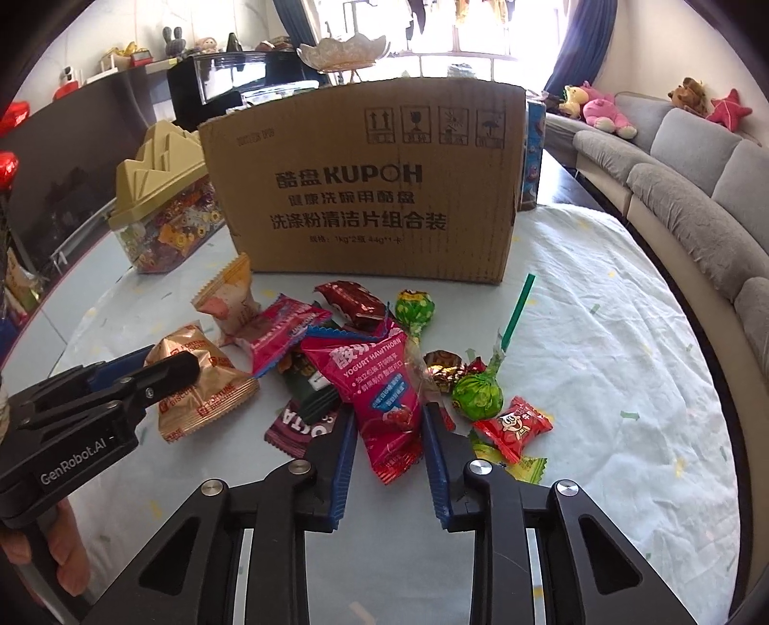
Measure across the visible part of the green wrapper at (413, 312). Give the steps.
Real size ≈ 2.3 cm
Edge pixels: (395, 306), (431, 318)
Size in the image = √((431 − 395)² + (318 − 306)²) = 38 px
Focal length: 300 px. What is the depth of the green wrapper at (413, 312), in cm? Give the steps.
Depth = focal length × real size ÷ size in the image = 300 × 2.3 ÷ 38 = 18.2 cm
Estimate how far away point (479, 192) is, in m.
0.16
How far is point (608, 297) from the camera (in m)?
0.20
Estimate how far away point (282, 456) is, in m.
0.14
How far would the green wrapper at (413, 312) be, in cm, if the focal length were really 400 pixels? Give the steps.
Depth = focal length × real size ÷ size in the image = 400 × 2.3 ÷ 38 = 24.2 cm
